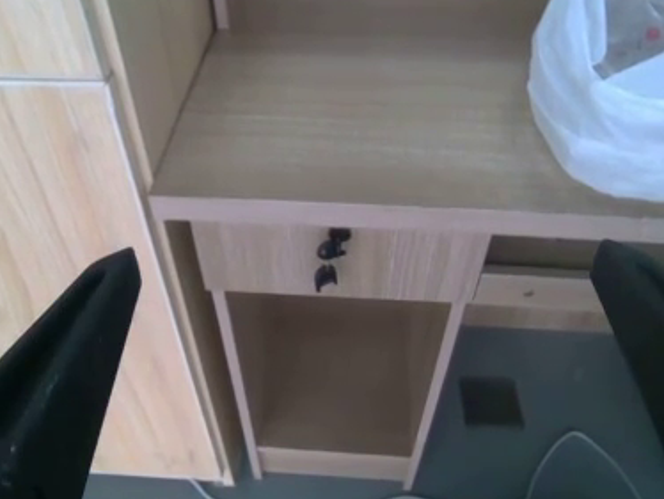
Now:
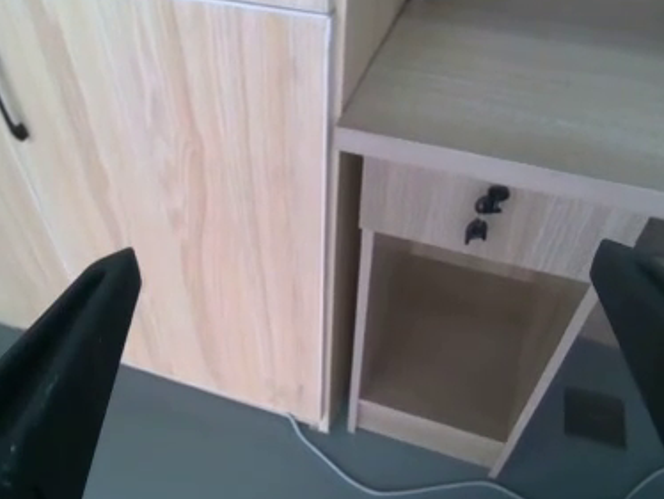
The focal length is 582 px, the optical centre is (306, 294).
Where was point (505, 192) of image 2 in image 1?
[345, 233]
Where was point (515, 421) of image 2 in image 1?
[417, 432]
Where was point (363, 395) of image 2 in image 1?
[260, 442]
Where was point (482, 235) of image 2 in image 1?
[332, 279]
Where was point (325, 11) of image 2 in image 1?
[100, 77]
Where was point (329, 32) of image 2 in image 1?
[111, 98]
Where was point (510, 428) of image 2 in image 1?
[413, 440]
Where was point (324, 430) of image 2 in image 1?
[229, 484]
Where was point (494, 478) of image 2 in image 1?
[409, 490]
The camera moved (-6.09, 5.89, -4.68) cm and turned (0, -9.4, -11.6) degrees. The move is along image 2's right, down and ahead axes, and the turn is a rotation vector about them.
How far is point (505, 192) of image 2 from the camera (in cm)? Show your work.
Same point in image 1: (345, 233)
Lens distortion: small
Corrected for the turn = (345, 233) rotated by (0, 9.4, 11.6) degrees = (454, 251)
Disparity in y = 251 - 192 = 59 px
Pixels from centre = 251 - 294 = -43 px
Depth = (focal length × move down - pixels from centre × move ahead) / disparity = (582 × 5.89 - (-43) × (-4.68)) / 59 = (3427.98 - 201.24) / 59 = 3226.74 / 59 = 54.7 cm
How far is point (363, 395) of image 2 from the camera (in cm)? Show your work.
Same point in image 1: (260, 442)
Lens distortion: small
Corrected for the turn = (260, 442) rotated by (0, 9.4, 11.6) degrees = (326, 439)
Disparity in y = 439 - 395 = 44 px
Pixels from centre = 439 - 294 = 145 px
Depth = (focal length × move down - pixels from centre × move ahead) / disparity = (582 × 5.89 - 145 × (-4.68)) / 44 = (3427.98 - (-678.6)) / 44 = 4106.58 / 44 = 93.3 cm
